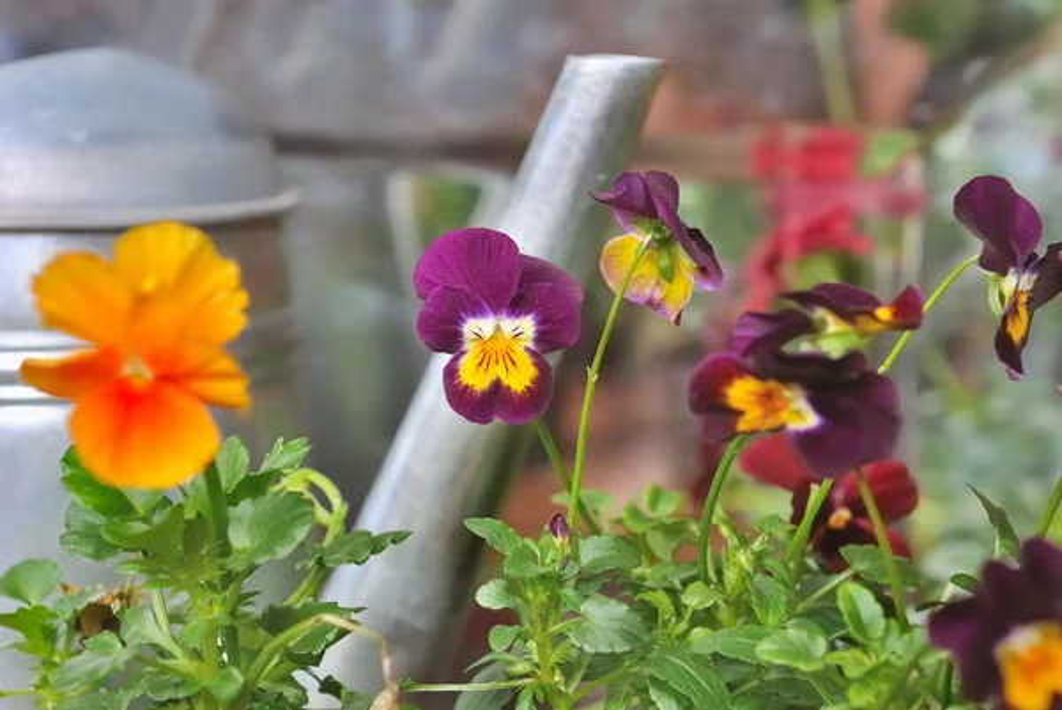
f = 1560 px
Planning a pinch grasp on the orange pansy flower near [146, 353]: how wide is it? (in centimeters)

4.7 cm

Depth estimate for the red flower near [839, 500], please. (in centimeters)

39.3 cm

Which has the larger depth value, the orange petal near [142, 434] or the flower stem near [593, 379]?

the flower stem

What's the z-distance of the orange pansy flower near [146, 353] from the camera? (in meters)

0.281 m

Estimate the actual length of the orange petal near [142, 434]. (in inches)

1.0 in

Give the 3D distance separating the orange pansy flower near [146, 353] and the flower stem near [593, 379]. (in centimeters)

9.3 cm

